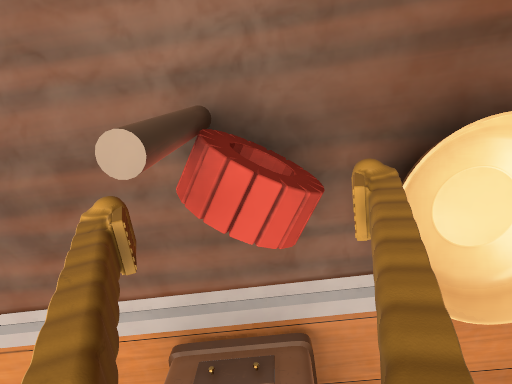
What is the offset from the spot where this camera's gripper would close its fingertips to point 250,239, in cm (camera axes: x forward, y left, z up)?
(1.7, -0.5, -2.4)

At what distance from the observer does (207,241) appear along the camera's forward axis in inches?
14.68

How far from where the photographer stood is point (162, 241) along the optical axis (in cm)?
37.5

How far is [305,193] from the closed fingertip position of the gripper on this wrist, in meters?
0.047

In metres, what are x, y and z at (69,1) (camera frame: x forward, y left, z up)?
(0.312, 0.163, 0.166)

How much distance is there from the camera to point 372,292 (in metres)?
1.230

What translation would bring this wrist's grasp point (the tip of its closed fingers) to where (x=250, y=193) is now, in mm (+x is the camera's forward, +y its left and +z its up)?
(6, -5, 8)

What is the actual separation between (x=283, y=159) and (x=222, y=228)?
0.343 feet

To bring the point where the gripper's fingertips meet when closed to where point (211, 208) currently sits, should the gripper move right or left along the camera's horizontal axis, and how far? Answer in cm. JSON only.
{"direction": "left", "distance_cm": 2.2}

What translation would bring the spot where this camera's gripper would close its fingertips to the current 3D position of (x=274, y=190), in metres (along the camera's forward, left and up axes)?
(0.006, -0.021, 0.010)

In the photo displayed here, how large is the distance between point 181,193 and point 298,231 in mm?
93

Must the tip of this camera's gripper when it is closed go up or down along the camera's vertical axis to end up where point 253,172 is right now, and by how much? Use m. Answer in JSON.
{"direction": "up", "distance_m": 0.022}

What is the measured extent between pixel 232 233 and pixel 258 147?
0.104 meters

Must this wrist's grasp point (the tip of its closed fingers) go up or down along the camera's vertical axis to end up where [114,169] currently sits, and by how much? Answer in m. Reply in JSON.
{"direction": "up", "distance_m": 0.020}

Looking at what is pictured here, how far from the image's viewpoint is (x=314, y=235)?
1.198 feet

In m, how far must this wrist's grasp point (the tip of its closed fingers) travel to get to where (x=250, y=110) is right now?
0.130

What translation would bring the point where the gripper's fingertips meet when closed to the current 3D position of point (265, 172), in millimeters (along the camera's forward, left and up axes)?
(14, -16, 23)

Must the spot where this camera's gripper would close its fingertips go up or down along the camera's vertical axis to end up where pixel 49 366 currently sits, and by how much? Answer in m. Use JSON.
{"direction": "down", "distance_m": 0.036}

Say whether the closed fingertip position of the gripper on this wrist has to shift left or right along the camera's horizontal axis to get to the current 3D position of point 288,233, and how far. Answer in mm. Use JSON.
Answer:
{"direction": "right", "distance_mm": 33}

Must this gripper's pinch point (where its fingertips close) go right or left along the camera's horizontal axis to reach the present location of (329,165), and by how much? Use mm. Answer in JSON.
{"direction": "right", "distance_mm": 80}
